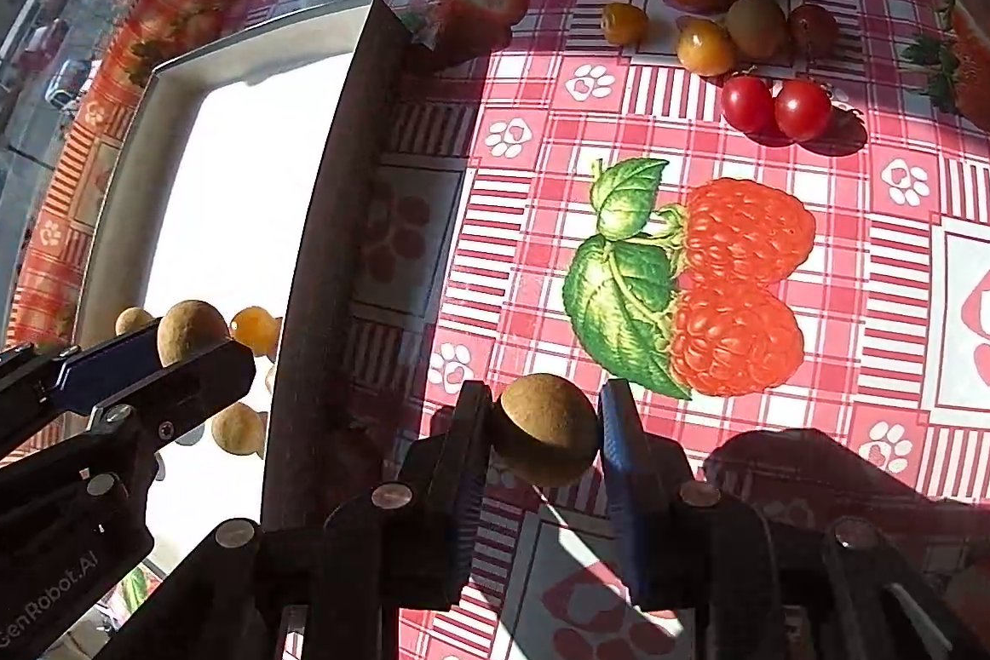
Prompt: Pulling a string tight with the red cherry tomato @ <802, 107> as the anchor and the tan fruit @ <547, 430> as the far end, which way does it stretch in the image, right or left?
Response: left

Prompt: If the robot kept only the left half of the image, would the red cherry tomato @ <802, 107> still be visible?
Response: no

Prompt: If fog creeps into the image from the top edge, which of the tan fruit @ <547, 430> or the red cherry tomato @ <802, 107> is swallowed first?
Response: the red cherry tomato

